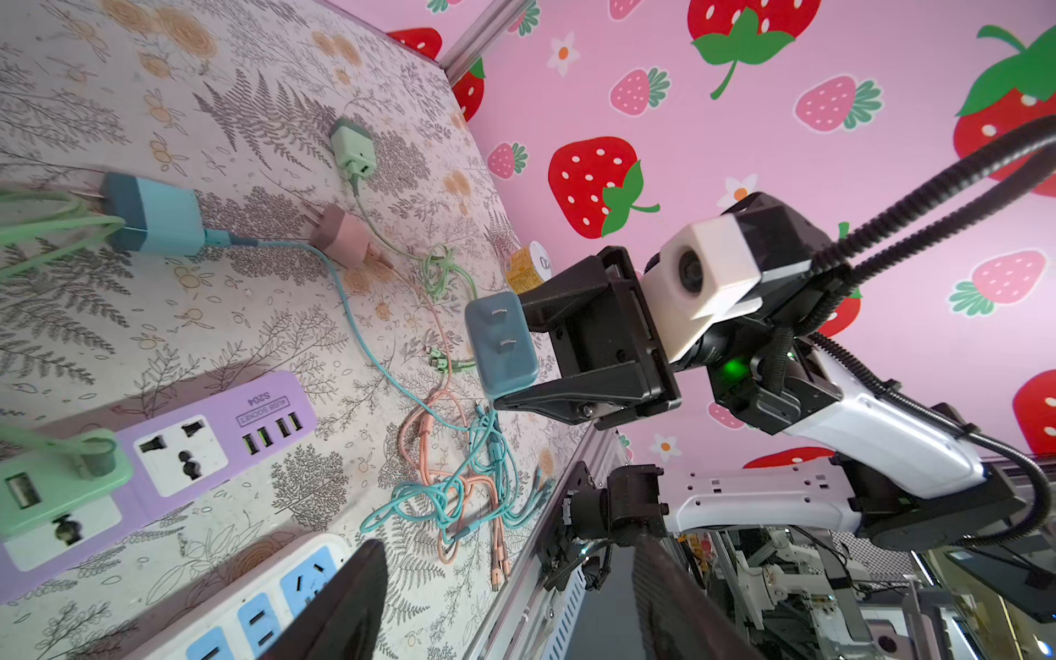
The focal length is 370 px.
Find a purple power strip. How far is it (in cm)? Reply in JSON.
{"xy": [254, 406], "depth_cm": 25.2}
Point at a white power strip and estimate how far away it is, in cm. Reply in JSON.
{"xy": [236, 624], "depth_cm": 21.2}
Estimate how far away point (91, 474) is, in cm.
15.3
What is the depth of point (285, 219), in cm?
34.8
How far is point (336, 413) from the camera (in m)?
0.329
